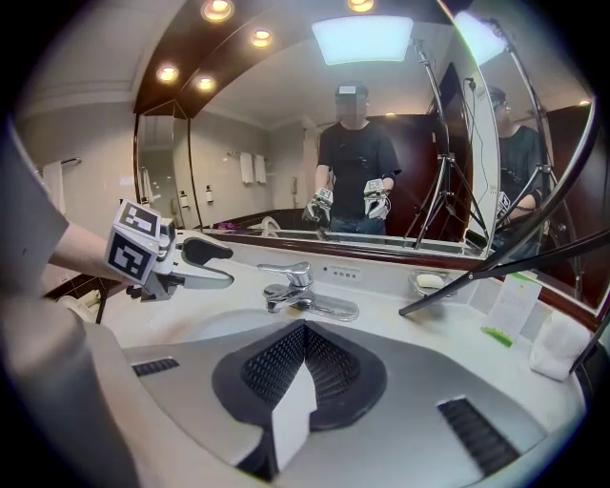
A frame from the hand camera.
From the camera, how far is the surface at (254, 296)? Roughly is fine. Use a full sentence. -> The surface at (254, 296) appears at a camera distance of 40 cm.
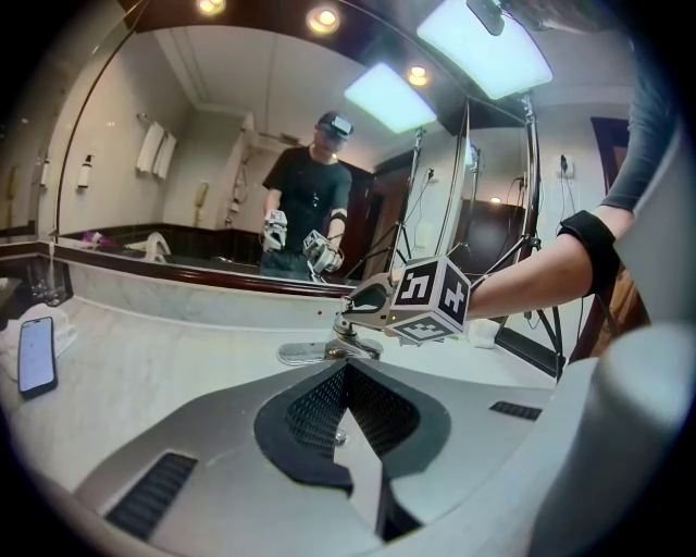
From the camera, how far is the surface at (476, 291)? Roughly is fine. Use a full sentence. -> The surface at (476, 291) appears at a camera distance of 18 cm.
